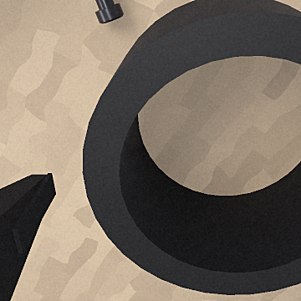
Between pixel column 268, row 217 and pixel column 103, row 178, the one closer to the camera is pixel column 103, row 178.
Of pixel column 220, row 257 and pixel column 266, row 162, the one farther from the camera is pixel column 266, row 162.
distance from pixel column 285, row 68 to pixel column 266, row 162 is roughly 0.042 metres
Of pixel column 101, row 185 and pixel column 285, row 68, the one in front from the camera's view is pixel column 101, row 185.
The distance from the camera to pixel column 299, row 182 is 0.155 metres.
